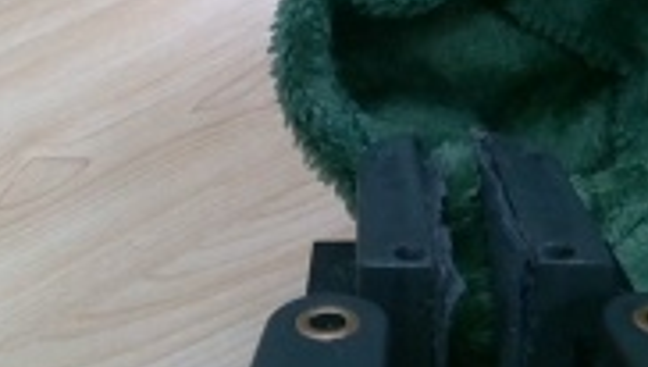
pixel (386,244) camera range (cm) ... 7.9
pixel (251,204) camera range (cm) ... 24.3
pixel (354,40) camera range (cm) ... 11.6
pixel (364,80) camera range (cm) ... 11.9
